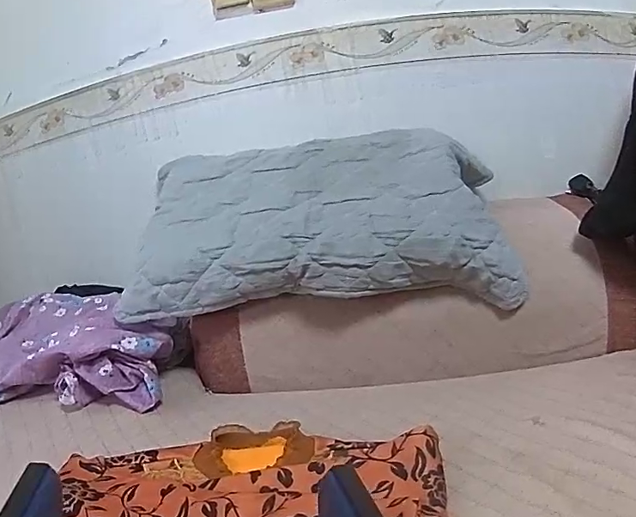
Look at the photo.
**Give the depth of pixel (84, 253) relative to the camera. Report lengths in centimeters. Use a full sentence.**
The estimated depth of pixel (84, 253) from the camera is 113.8 centimetres.

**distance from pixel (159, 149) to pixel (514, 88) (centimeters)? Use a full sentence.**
The vector from pixel (159, 149) to pixel (514, 88) has a length of 75.4 centimetres.

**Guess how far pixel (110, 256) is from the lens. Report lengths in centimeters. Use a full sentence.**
The depth of pixel (110, 256) is 113.4 centimetres.

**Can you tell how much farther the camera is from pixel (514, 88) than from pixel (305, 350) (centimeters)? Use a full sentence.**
Subtracting the depth of pixel (305, 350) from that of pixel (514, 88) gives 18.3 centimetres.

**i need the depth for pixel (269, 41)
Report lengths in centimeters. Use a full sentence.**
Seen from the camera, pixel (269, 41) lies at a depth of 100.9 centimetres.

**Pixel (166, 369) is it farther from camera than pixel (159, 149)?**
no

